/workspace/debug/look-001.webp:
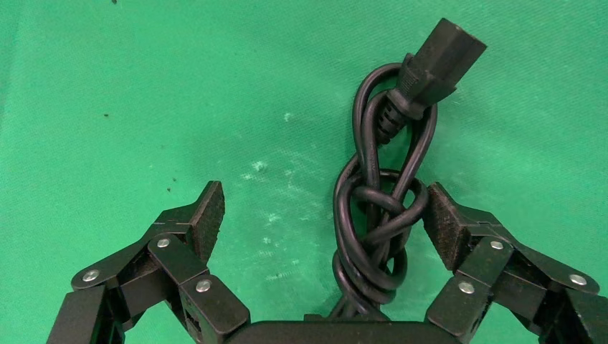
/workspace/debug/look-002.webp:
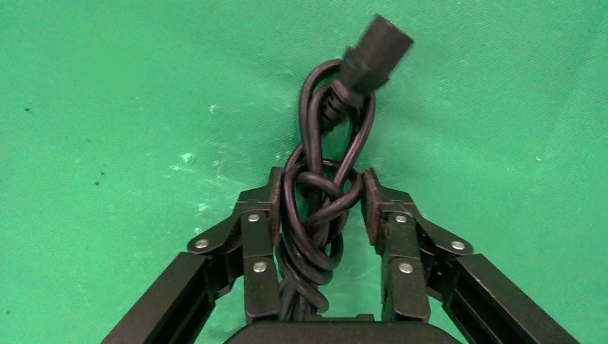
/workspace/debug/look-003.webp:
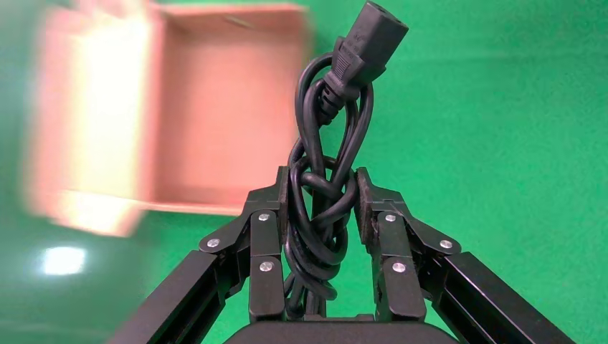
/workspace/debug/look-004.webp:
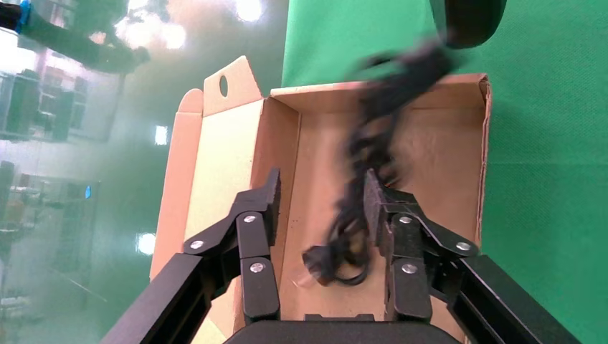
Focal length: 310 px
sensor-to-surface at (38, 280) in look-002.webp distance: 7 in
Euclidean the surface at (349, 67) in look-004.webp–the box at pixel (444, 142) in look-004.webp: 5 in
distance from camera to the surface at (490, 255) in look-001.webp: 4 in
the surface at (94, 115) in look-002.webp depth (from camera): 7 in
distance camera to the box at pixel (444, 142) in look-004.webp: 10 in
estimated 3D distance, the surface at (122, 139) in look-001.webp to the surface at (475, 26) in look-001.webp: 8 in
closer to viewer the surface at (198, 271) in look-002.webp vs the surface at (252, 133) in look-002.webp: the surface at (198, 271) in look-002.webp
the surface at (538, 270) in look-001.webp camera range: 4 in
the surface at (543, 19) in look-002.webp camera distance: 7 in
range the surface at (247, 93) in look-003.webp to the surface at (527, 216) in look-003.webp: 14 in
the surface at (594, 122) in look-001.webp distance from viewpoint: 7 in
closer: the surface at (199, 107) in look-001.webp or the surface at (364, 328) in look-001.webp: the surface at (364, 328) in look-001.webp
